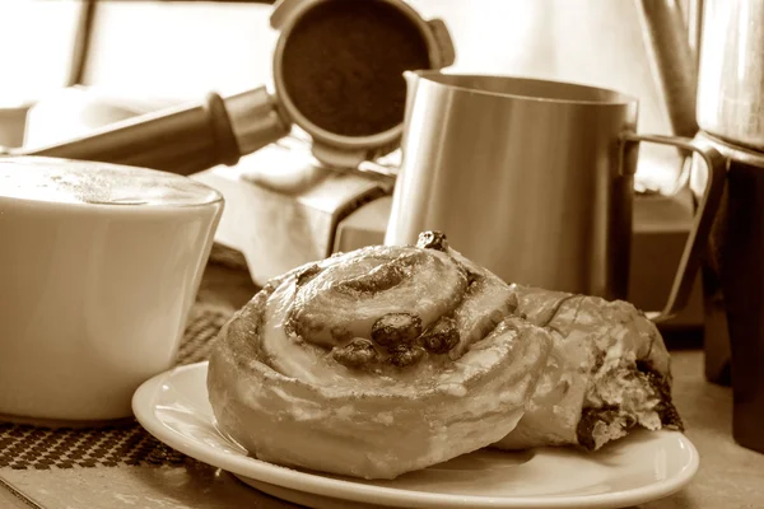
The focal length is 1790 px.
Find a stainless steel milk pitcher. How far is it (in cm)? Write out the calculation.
Pixel: (535, 181)
Opposite edges: (405, 138), (706, 237)
Span in the image = sqrt((706 - 405)^2 + (237 - 138)^2) = 317 px
True span: about 11.4 cm
Distance = focal length * true span / span in the image = 1790 * 11.4 / 317 = 64.4 cm
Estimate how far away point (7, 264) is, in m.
0.56
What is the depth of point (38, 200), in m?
0.55
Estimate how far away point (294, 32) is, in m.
0.81
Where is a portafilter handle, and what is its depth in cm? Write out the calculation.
Pixel: (181, 135)
Opposite edges: (8, 153), (288, 122)
Span in the image = sqrt((288 - 8)^2 + (153 - 122)^2) = 282 px
True span: about 12.4 cm
Distance = focal length * true span / span in the image = 1790 * 12.4 / 282 = 78.7 cm
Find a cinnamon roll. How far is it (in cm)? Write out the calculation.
Pixel: (376, 362)
Opposite edges: (208, 387), (549, 336)
Span in the image = sqrt((549 - 208)^2 + (387 - 336)^2) = 345 px
True span: about 10.2 cm
Distance = focal length * true span / span in the image = 1790 * 10.2 / 345 = 52.9 cm
